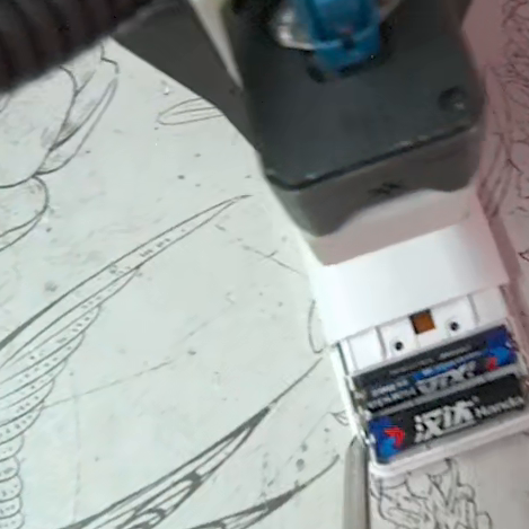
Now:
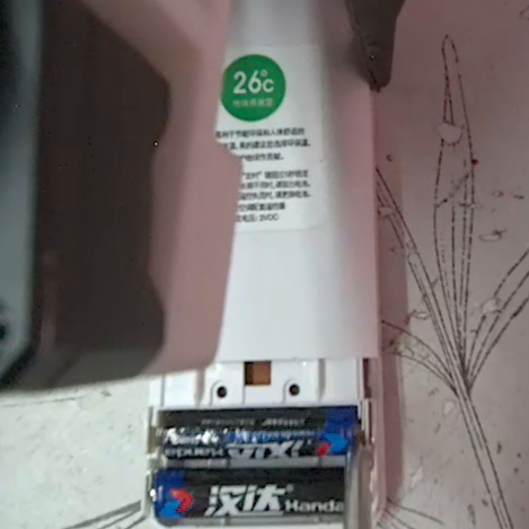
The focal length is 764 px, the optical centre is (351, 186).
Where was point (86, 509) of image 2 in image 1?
[195, 445]
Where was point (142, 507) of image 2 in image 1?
[241, 431]
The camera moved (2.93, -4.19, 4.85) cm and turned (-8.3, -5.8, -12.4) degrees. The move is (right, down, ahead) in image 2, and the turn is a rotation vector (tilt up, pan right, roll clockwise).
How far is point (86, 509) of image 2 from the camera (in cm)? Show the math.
Match in image 1: (195, 445)
Lens distortion: small, but non-square pixels can throw off triangulation
Depth ≈ 17.7 cm
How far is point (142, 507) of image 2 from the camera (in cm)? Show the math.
Match in image 1: (241, 431)
Lens distortion: small, but non-square pixels can throw off triangulation
Depth ≈ 17.6 cm
